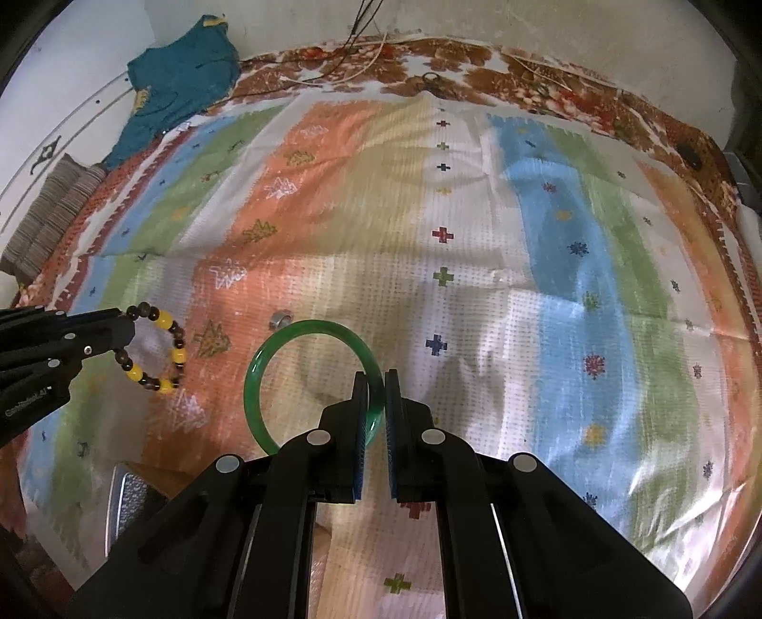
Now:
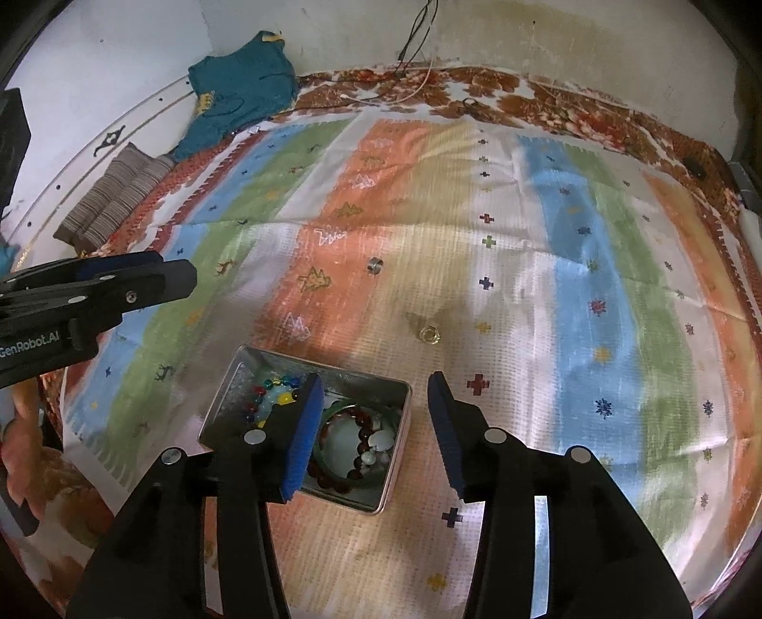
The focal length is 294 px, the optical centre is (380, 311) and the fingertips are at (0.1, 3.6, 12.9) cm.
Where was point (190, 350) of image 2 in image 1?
[97, 429]
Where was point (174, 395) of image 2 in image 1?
[94, 478]
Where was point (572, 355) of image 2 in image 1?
[554, 444]
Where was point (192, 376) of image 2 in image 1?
[102, 462]
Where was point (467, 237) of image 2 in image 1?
[411, 270]
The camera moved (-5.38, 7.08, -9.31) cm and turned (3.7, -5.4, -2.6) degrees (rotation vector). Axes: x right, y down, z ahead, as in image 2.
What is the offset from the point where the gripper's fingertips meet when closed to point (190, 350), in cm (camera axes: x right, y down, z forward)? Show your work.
Same point in image 1: (97, 429)
Lens distortion: too large to triangulate
Depth ≈ 28.3 cm
Right of the camera ≈ -21.8 cm
Down from the camera ≈ 4.4 cm
Offset = (right, down, depth) − fingertips = (-21.8, 4.4, 28.3) − (0.1, 3.6, 12.9) = (-21.9, 0.8, 15.4) cm
Would the fingertips close on that exact spot? no
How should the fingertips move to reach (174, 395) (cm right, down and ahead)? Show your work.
Same point in image 1: (94, 478)
Lens distortion: too large to triangulate
Depth ≈ 25.2 cm
Right of the camera ≈ -22.4 cm
Down from the camera ≈ 9.2 cm
Offset = (right, down, depth) − fingertips = (-22.4, 9.2, 25.2) − (0.1, 3.6, 12.9) = (-22.5, 5.6, 12.3) cm
Would the fingertips close on that exact spot? no
